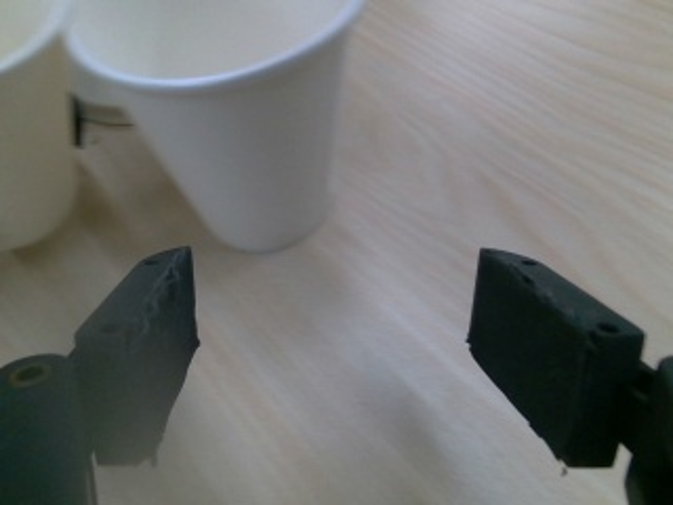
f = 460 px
I want to know how far the surface at (417, 463) is from the camera. Answer in mm. Just the number.
Answer: 142
how much further is the surface at (516, 438) than the surface at (156, 131) from the cam
Answer in mm. Just the number.
Answer: 26
Estimate how far from the lens the surface at (276, 270) is. Answer in mm. Just the number.
Answer: 175
Which is further into the scene, the surface at (463, 386) or the surface at (587, 421)?
Answer: surface at (463, 386)
